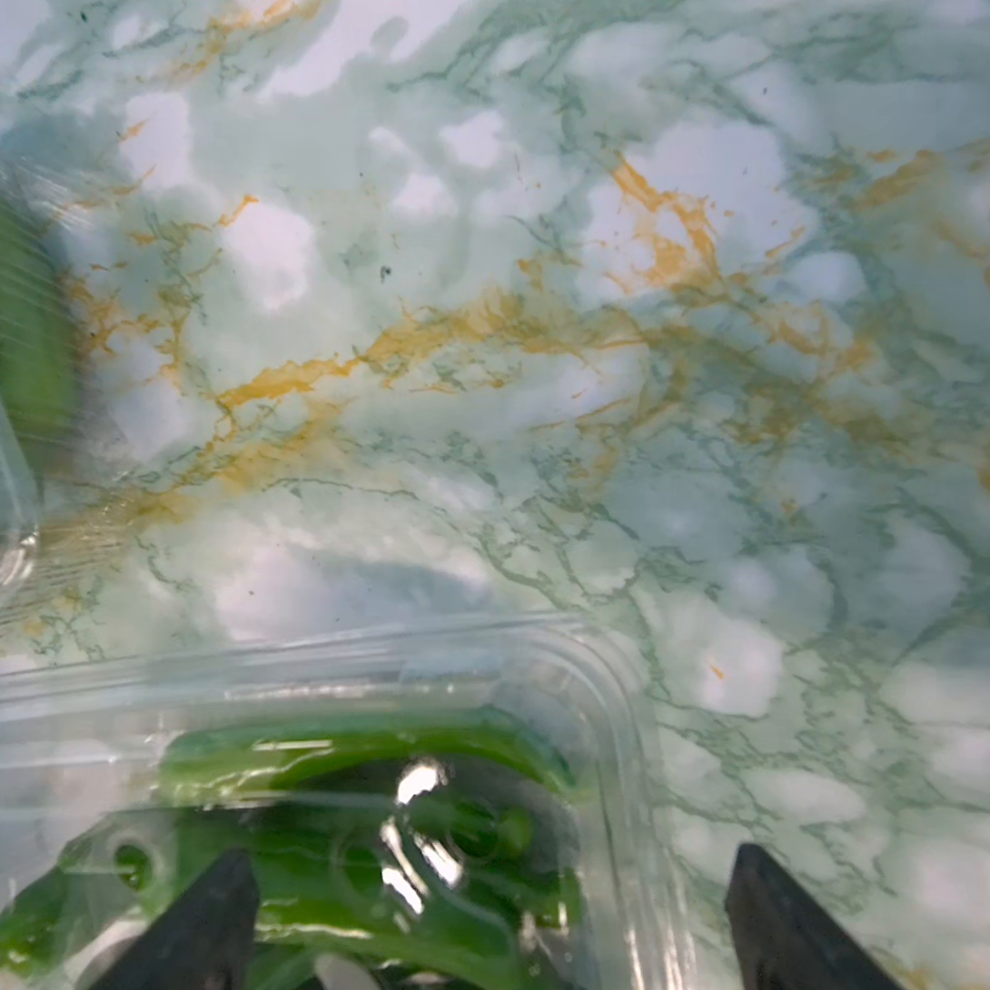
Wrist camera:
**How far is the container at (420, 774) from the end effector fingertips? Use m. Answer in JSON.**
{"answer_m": 0.047}

